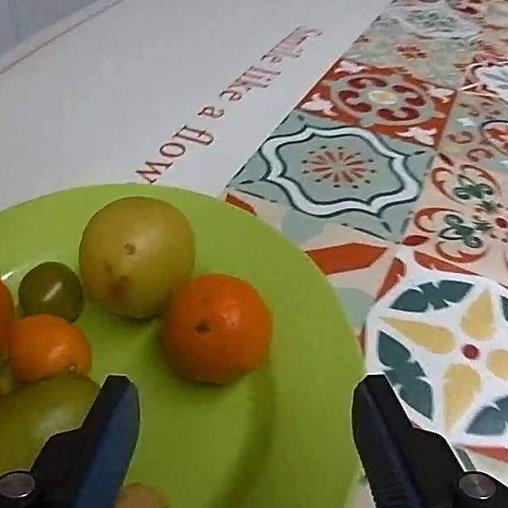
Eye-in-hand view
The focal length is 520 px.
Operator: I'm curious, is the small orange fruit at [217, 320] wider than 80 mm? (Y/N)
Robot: N.
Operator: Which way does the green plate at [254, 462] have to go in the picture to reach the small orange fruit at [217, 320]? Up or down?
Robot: Up.
